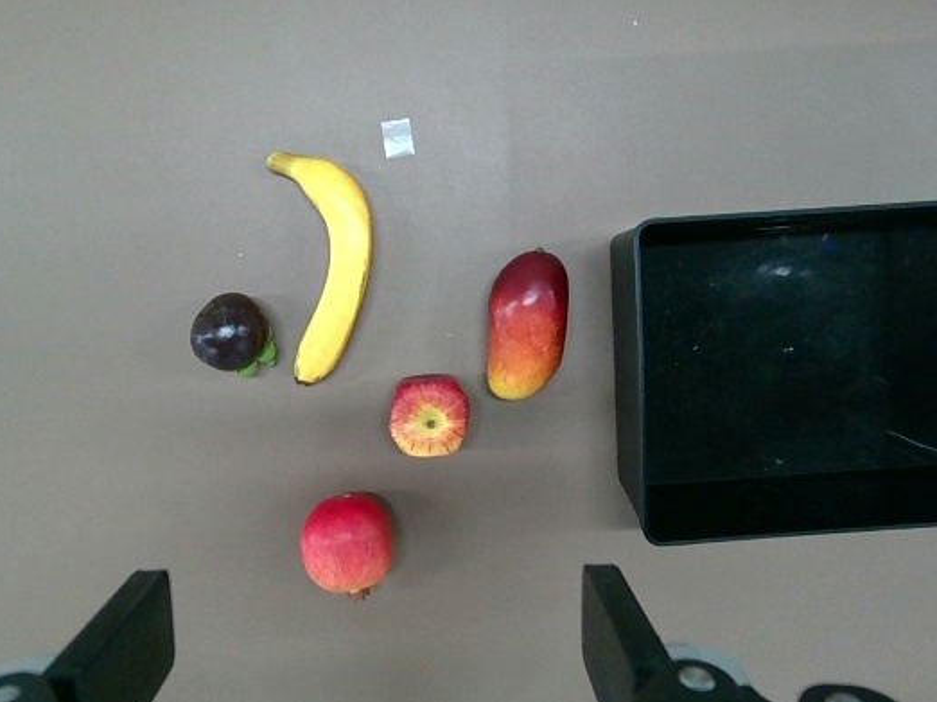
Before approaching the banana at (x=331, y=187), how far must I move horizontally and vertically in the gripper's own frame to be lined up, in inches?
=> Move the gripper 2.6 inches to the left and 5.2 inches up.
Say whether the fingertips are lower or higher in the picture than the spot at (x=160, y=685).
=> In the picture, the fingertips appear higher than the spot at (x=160, y=685).
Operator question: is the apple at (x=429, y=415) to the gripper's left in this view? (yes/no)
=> No
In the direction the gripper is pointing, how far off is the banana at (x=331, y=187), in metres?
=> 0.401 metres more.
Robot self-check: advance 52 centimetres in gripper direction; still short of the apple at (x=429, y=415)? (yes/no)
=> No
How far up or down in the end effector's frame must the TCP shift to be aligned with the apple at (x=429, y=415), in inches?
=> The gripper's vertical error to the apple at (x=429, y=415), expressed in its own frame, is 1.8 inches down.
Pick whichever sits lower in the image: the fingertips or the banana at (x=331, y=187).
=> In the image, the fingertips appear lower than the banana at (x=331, y=187).
